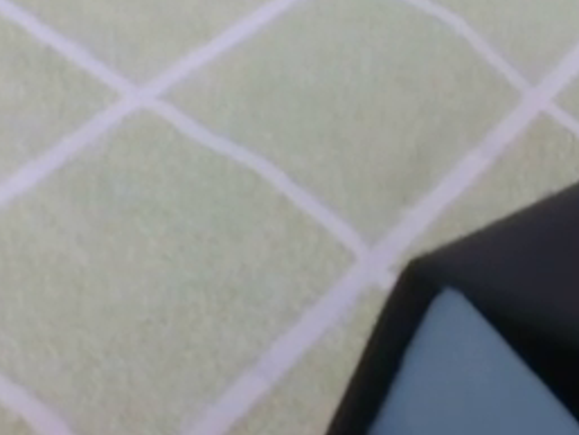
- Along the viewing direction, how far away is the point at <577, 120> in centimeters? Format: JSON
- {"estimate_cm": 20.8}
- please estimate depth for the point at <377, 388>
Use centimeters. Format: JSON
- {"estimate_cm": 14.7}
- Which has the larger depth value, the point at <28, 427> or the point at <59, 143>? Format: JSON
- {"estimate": "point at <59, 143>"}
